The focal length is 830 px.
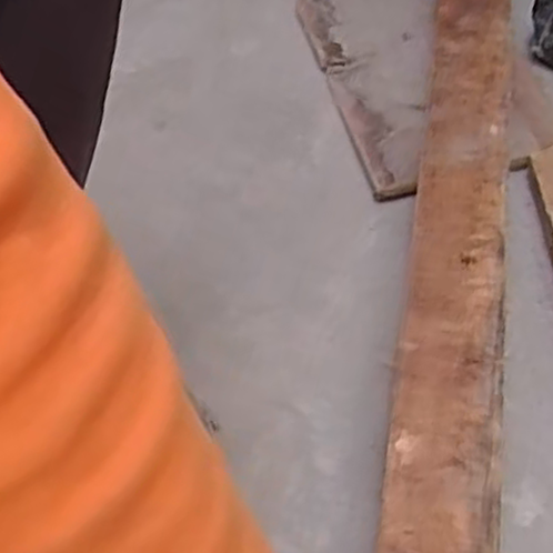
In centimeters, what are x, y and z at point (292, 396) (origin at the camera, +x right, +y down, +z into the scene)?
(0.9, 7.1, 48.4)

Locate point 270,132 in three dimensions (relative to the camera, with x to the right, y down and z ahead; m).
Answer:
(-0.004, -0.104, 0.615)

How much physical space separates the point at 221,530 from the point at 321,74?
1.634 feet

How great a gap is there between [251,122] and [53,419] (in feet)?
1.563

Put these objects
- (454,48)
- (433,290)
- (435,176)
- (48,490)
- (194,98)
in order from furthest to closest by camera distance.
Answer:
(194,98) > (454,48) > (435,176) > (433,290) > (48,490)

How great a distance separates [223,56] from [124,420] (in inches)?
21.64

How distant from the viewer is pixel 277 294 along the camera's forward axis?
53.3 cm

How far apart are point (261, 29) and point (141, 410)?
566 millimetres

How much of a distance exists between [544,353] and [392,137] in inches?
7.58

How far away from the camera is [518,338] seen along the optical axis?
493 mm

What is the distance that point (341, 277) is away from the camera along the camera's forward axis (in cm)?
53.0

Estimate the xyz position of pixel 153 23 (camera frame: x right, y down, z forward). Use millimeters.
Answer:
(-104, -215, 732)

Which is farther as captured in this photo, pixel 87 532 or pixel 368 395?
pixel 368 395

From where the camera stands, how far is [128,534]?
0.184 m

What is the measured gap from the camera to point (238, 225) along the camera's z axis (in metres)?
0.573

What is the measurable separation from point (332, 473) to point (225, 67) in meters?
0.363

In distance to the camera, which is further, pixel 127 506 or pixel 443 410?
pixel 443 410

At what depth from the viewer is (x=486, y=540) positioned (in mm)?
355

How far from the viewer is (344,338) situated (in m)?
0.504

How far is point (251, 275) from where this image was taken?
1.785 ft

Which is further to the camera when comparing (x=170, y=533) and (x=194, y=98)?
(x=194, y=98)

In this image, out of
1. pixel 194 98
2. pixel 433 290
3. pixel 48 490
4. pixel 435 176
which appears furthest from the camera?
pixel 194 98

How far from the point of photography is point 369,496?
0.439m
